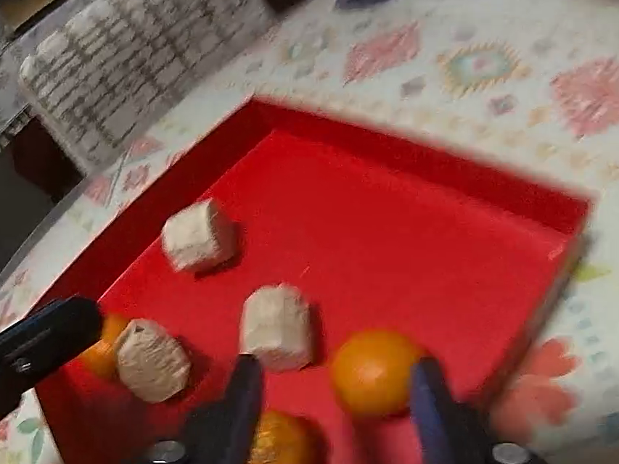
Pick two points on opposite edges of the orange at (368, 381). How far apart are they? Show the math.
True size ≈ 3.3 cm
Edges: (357, 417), (386, 330)
Apparent size = √((386 - 357)² + (417 - 330)²) = 92 px
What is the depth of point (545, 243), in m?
0.19
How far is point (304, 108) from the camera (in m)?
0.26
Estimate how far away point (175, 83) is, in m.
0.60
